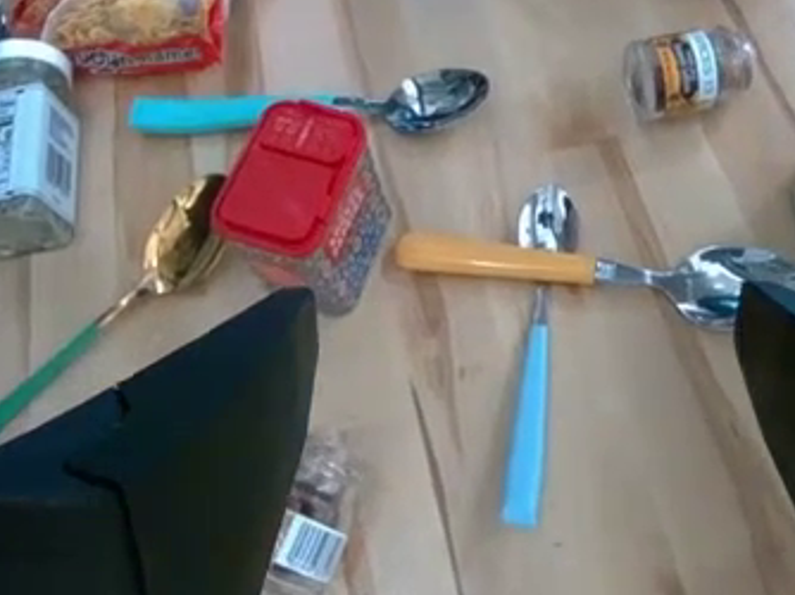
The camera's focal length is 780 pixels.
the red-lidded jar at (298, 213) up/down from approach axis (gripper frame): down by 6 cm
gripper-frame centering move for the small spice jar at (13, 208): left by 23 cm / down by 8 cm
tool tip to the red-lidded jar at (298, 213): 21 cm
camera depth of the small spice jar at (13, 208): 36 cm
